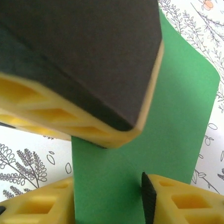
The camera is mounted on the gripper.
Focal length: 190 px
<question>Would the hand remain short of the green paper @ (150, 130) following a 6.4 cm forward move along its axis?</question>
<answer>Nope.</answer>
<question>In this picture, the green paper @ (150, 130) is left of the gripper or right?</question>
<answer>Right.</answer>
